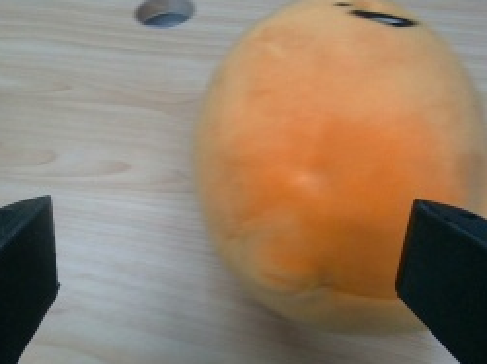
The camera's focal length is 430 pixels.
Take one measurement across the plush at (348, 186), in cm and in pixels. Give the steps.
Real size: about 12.9 cm
Edge pixels: (302, 1), (385, 332)
Size in pixels = sqrt((385 - 302)^2 + (332 - 1)^2) = 341 px
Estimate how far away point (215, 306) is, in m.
0.205
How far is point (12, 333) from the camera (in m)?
0.071
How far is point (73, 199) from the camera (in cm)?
25.0
